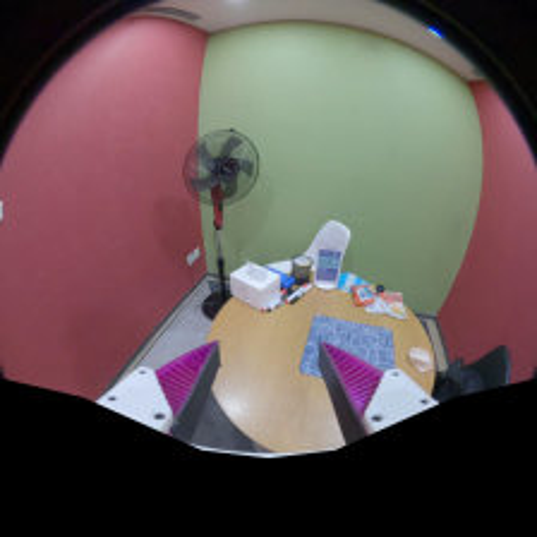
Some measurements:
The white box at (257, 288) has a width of 0.174 m.
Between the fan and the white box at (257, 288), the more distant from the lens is the fan.
